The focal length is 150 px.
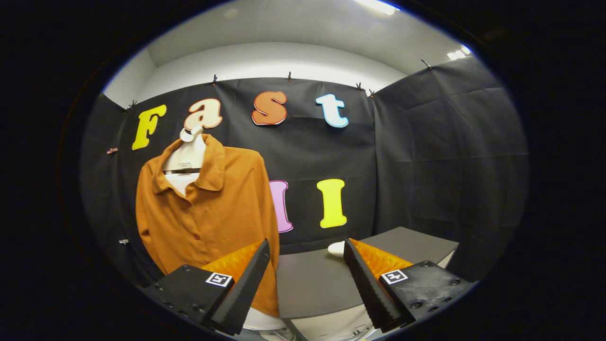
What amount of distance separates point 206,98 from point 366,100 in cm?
114.3

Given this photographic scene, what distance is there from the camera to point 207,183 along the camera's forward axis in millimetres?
305

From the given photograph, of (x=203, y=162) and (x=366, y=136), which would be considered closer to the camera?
(x=203, y=162)

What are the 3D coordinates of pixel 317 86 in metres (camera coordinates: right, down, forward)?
(0.078, -0.717, 0.897)

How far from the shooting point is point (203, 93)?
689 millimetres

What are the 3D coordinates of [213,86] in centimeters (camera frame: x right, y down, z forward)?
(-60.3, -67.9, 70.5)

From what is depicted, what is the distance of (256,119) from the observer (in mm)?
768

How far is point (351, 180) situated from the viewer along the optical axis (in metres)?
0.920

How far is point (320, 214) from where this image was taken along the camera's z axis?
2.800 feet

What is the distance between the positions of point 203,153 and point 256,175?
0.160 m

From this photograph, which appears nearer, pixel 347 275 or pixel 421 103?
pixel 347 275

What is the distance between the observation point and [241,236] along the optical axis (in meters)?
0.318

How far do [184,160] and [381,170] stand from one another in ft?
3.424

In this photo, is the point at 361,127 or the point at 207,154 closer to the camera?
the point at 207,154

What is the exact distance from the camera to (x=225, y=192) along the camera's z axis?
0.330 meters

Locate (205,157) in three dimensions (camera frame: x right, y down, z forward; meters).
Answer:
(-0.239, -0.053, 0.309)

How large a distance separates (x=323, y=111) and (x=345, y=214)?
74.2cm

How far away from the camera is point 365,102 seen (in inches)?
39.46

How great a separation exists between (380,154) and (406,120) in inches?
13.37

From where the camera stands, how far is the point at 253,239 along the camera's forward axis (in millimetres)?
322

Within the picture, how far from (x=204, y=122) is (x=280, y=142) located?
0.475m

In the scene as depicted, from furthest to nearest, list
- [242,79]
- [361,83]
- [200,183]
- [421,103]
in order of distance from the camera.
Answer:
[361,83], [242,79], [421,103], [200,183]

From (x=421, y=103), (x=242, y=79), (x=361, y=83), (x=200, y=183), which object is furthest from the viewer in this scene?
(x=361, y=83)
